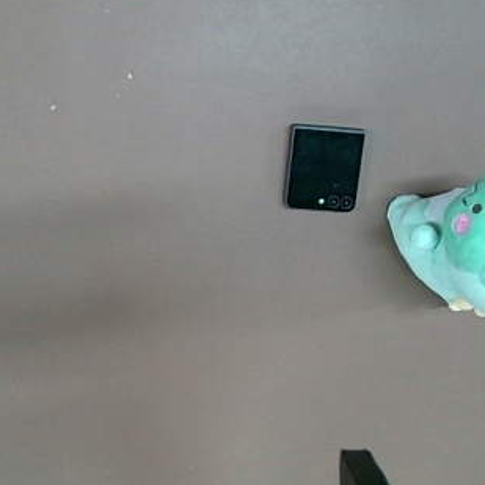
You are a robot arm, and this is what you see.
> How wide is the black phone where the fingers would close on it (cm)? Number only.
7.2
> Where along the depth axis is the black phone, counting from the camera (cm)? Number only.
59.9
